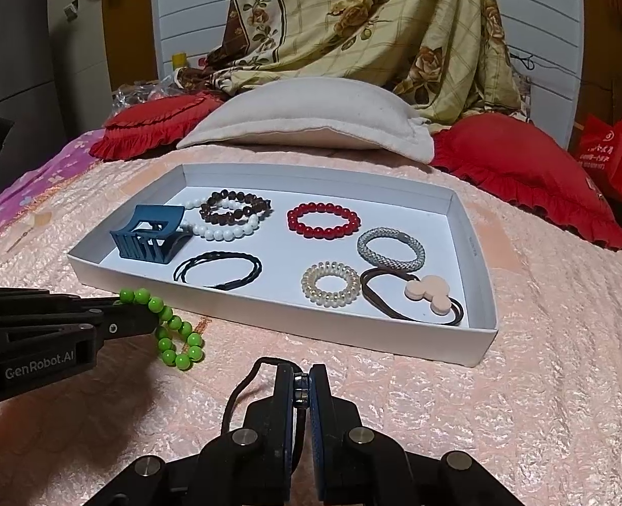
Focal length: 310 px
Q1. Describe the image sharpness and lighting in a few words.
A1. Fairly sharp, with moderate indoor lighting.

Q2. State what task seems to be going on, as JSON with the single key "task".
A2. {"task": "sorting bracelets and hair accessories using grippers and a shallow box"}

Q3. Give the depth of point (x=201, y=488) relative to the camera.
A3. about 49 millimeters

Q4. Is the tray @ (x=271, y=310) nearer to the point the photo was taken from than point (x=93, y=103)?
A4. yes

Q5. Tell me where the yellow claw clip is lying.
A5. The claw clip is blue rather than yellow, and it is at the left end of the white box.

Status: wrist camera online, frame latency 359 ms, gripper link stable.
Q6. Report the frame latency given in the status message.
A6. The frame latency is 359 ms.

